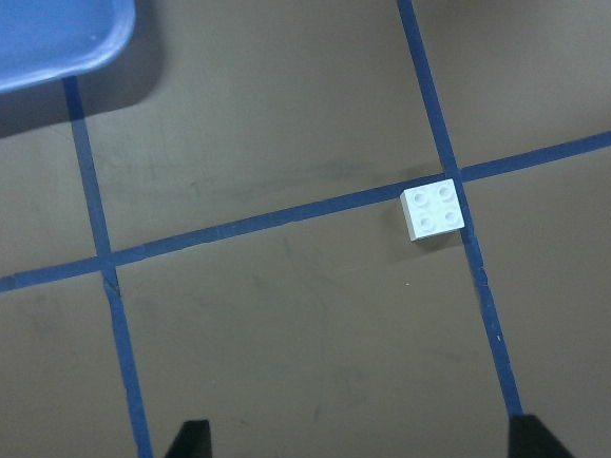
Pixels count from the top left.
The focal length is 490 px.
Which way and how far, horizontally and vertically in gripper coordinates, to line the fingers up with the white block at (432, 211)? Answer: 57 mm right, 71 mm up
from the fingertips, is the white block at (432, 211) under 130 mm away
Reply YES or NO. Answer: NO
